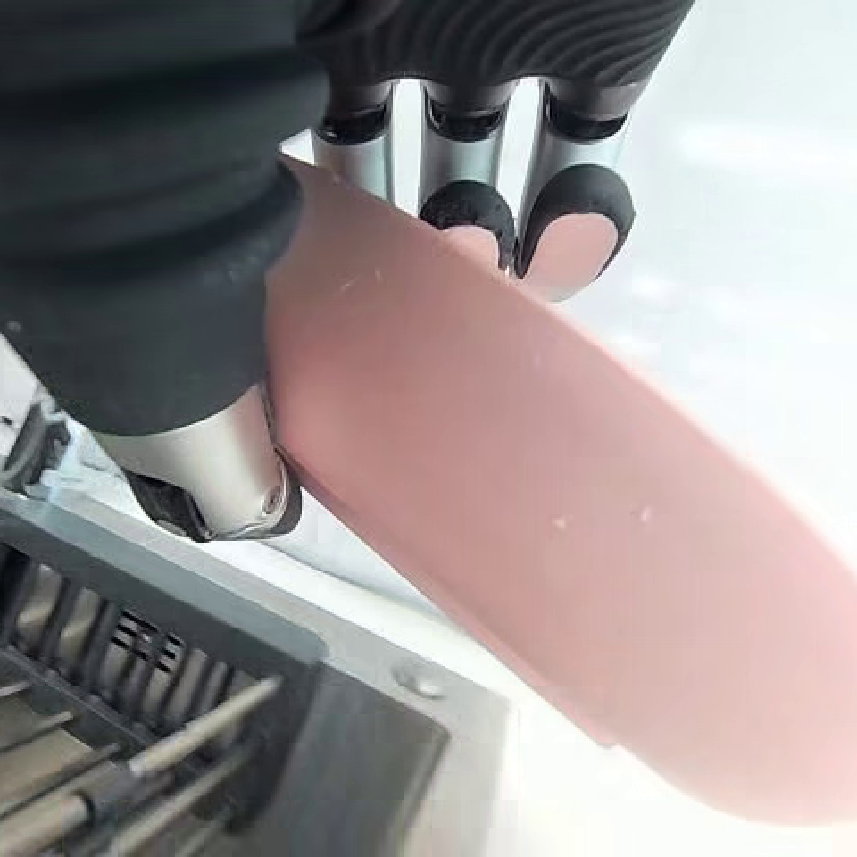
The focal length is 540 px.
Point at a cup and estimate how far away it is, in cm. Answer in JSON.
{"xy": [602, 536], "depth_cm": 6.9}
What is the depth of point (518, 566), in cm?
7.5
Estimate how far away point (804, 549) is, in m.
0.06
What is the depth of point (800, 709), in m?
0.07
